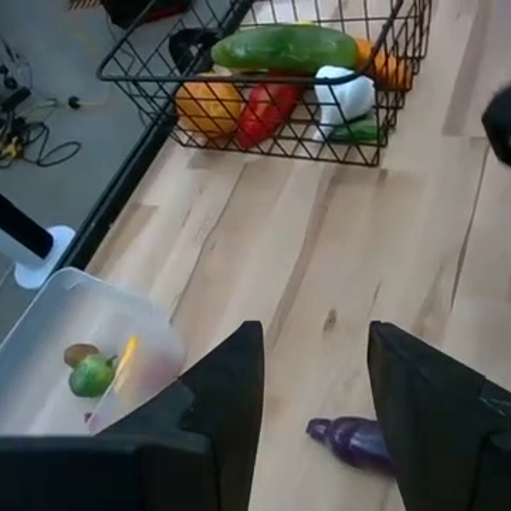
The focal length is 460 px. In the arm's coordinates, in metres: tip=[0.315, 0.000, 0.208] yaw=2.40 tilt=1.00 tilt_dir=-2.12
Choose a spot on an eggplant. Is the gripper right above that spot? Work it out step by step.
Eggplant: at (348, 435)
Spot straight below the gripper: (399, 491)
Offset right in the picture ≈ -0.024 m
Offset up in the picture ≈ 0.029 m
Picture right, in the arm's axes = (cos(yaw), sin(yaw)) = (cos(2.40), sin(2.40)) = (-0.737, 0.675)
Picture up, in the arm's axes = (-sin(yaw), cos(yaw)) = (-0.675, -0.737)
Move = offset right · picture right + offset up · picture up = -0.024 · (-0.737, 0.675) + 0.029 · (-0.675, -0.737) = (-0.002, -0.038) m
Target = tip + move = (0.315, 0.000) + (-0.002, -0.038) = (0.313, -0.038) m
Distance to move = √((-0.002)² + (-0.038)²) = 0.038 m
Lined up (within 0.02 m)? 0.038 ≥ 0.02, so no
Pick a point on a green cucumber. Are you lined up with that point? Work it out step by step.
Green cucumber: at (288, 48)
Spot straight below the gripper: (399, 491)
Offset right in the picture ≈ -0.040 m
Offset up in the picture ≈ 0.388 m
Picture right, in the arm's axes = (cos(yaw), sin(yaw)) = (cos(2.40), sin(2.40)) = (-0.737, 0.675)
Picture up, in the arm's axes = (-sin(yaw), cos(yaw)) = (-0.675, -0.737)
Move = offset right · picture right + offset up · picture up = -0.040 · (-0.737, 0.675) + 0.388 · (-0.675, -0.737) = (-0.232, -0.313) m
Target = tip + move = (0.315, 0.000) + (-0.232, -0.313) = (0.083, -0.313) m
Distance to move = √((-0.232)² + (-0.313)²) = 0.390 m
Lined up (within 0.02 m)? 0.390 ≥ 0.02, so no
